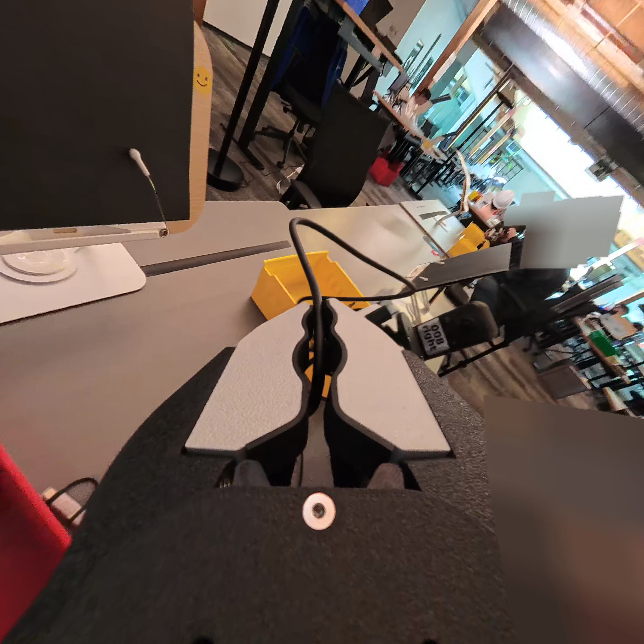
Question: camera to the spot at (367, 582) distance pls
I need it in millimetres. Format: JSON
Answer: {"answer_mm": 41}

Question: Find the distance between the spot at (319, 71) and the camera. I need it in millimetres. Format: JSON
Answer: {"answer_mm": 2500}

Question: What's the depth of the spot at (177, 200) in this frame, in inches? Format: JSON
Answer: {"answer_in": 14}

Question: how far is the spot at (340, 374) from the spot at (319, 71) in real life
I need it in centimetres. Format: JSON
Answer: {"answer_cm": 336}

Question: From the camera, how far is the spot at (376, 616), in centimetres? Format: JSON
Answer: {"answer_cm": 4}

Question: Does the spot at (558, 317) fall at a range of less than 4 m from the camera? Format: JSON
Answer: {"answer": true}

